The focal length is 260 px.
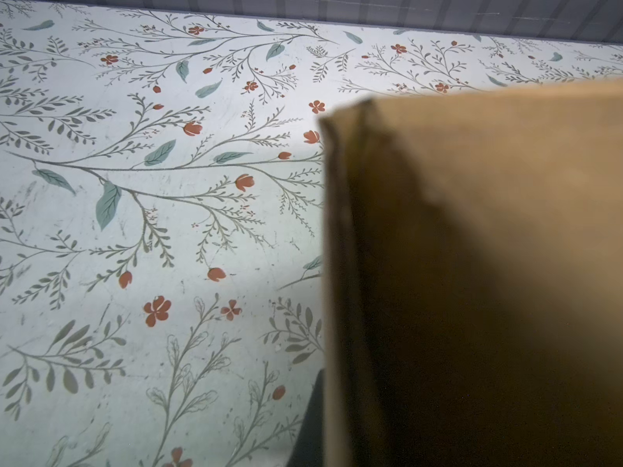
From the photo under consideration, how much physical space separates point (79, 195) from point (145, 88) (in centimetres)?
11.7

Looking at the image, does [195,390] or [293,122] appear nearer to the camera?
[195,390]

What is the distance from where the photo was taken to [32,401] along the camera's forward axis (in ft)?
0.51

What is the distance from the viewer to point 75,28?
0.30m

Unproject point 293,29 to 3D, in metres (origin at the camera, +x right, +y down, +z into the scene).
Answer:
(-0.020, -0.229, 0.319)

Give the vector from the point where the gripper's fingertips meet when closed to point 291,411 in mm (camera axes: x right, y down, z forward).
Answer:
(-19, 44, 57)

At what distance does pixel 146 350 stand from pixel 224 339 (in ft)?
0.14

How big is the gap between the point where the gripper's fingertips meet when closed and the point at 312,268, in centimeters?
9.8

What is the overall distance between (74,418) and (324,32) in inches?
15.36

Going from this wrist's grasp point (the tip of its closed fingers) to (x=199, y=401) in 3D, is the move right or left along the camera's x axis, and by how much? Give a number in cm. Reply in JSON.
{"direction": "left", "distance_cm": 6.9}

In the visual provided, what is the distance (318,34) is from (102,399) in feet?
1.21

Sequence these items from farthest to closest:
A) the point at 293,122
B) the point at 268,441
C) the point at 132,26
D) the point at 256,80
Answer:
1. the point at 132,26
2. the point at 256,80
3. the point at 293,122
4. the point at 268,441

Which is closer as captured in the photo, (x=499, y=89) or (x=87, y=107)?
(x=87, y=107)

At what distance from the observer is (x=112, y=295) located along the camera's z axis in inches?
7.04

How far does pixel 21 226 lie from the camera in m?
0.20

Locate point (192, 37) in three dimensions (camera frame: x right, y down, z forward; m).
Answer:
(-0.130, -0.203, 0.304)

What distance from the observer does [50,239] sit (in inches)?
7.69

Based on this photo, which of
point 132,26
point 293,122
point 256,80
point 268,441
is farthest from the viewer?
point 132,26

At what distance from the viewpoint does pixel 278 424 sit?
148 mm

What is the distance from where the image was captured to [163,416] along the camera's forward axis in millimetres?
150

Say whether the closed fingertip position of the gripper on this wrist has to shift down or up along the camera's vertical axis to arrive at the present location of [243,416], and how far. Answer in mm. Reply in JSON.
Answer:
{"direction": "down", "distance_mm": 44}

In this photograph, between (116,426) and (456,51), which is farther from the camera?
(456,51)

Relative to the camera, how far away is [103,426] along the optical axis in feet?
0.49

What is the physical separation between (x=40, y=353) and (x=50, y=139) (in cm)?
16.3

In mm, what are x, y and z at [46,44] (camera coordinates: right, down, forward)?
(-263, -177, 288)

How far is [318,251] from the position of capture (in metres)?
0.19

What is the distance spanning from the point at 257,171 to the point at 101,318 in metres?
0.14
